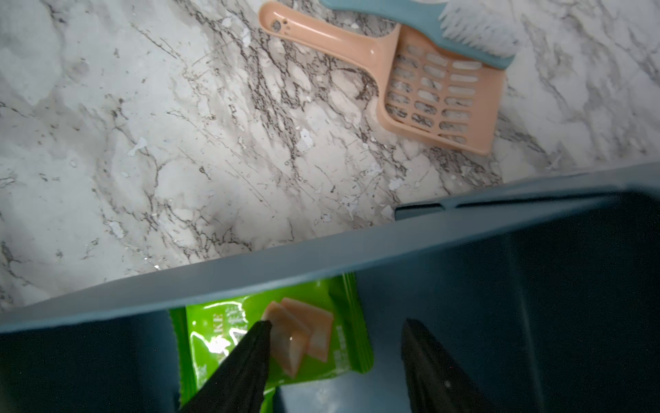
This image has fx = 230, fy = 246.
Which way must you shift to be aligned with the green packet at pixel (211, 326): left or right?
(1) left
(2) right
(1) left
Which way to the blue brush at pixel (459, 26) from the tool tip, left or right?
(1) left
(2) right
(2) right
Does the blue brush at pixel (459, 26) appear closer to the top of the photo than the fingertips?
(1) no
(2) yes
(2) yes
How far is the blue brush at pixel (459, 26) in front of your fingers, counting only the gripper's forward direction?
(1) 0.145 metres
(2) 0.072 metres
(1) 0.145 metres
